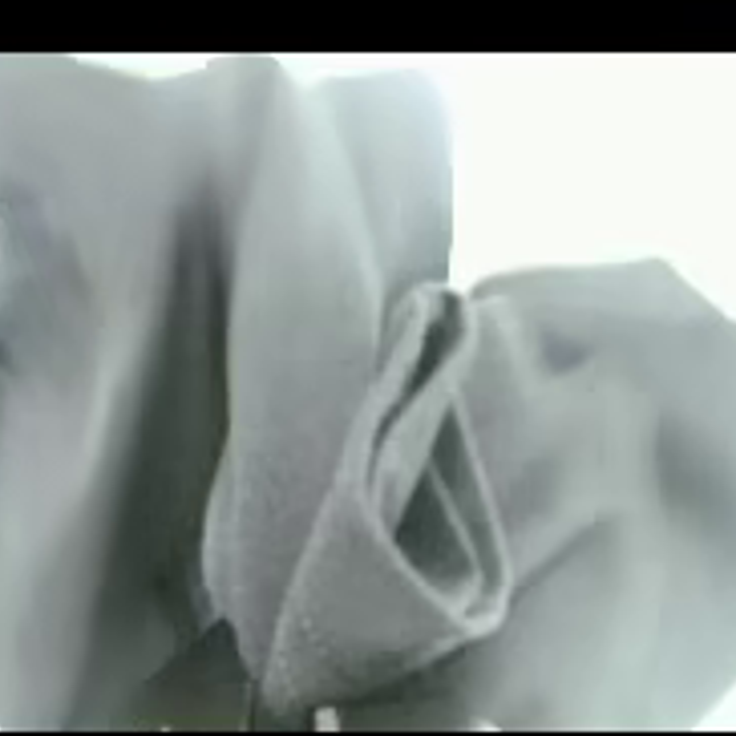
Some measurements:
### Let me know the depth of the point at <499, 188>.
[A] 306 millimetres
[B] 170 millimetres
[A]

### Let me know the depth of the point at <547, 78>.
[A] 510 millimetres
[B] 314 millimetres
[B]

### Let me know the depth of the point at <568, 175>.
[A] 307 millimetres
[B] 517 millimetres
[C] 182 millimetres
[A]

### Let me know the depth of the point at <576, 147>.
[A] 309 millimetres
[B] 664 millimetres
[A]

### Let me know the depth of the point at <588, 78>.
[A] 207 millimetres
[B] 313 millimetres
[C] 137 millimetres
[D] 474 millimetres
[B]

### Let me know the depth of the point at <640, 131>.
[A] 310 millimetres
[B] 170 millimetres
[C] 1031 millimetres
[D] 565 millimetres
[A]

